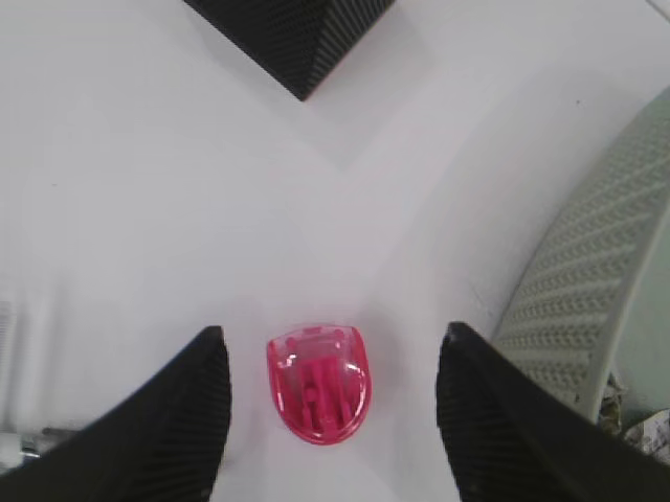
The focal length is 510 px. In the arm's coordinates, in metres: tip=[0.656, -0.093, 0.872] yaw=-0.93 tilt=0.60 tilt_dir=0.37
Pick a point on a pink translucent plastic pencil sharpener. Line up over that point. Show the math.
Pink translucent plastic pencil sharpener: pixel (317, 365)
Going straight down, the gripper lands at: (291, 326)
Offset right in the picture ≈ 0.009 m
Offset up in the picture ≈ -0.014 m
Picture right, in the arm's axes = (cos(yaw), sin(yaw)) = (cos(-0.93), sin(-0.93)) = (0.598, -0.802)
Picture up, in the arm's axes = (-sin(yaw), cos(yaw)) = (0.802, 0.598)
Move = offset right * picture right + offset up * picture up = 0.009 * (0.598, -0.802) + (-0.014) * (0.802, 0.598) = (-0.006, -0.016) m
Target = tip + move = (0.656, -0.093) + (-0.006, -0.016) = (0.650, -0.109) m
Distance to move = sqrt((-0.006)^2 + (-0.016)^2) = 0.017 m
Already lined up (within 0.02 m)? 0.017 < 0.02, so yes
